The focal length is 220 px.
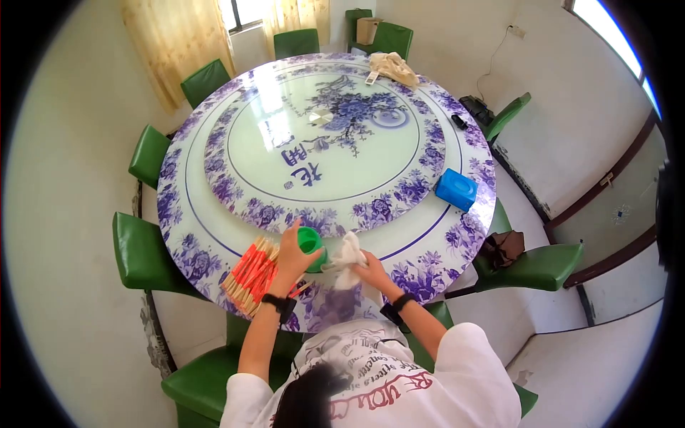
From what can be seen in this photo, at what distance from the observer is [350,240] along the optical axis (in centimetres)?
55.8

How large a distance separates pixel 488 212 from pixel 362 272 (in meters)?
0.61

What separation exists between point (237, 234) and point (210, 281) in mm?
195

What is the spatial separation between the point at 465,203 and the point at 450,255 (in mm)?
204

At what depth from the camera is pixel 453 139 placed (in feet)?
2.94

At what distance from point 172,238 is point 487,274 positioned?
4.880ft

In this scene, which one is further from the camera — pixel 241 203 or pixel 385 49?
pixel 385 49

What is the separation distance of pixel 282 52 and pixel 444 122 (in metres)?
1.35

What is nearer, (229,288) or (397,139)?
(229,288)

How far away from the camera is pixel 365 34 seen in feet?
5.75

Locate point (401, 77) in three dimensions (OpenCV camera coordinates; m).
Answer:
(0.360, -0.786, 1.019)

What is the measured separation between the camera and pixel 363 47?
1.90 meters

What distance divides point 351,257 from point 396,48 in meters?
1.98

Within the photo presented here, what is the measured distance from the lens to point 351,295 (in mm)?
629

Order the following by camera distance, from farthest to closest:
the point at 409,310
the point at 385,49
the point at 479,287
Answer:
the point at 385,49 → the point at 479,287 → the point at 409,310

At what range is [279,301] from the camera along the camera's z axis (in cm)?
44.0

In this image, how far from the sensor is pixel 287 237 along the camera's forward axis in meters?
0.53

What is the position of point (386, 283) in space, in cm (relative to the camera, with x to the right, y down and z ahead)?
(11.7, 15.8, 50.2)

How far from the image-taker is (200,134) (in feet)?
3.03

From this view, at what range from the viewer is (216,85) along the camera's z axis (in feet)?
3.91

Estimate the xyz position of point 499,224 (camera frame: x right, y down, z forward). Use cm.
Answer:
(92.9, 4.1, 101.5)

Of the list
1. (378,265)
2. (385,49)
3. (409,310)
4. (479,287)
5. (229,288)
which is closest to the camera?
(409,310)
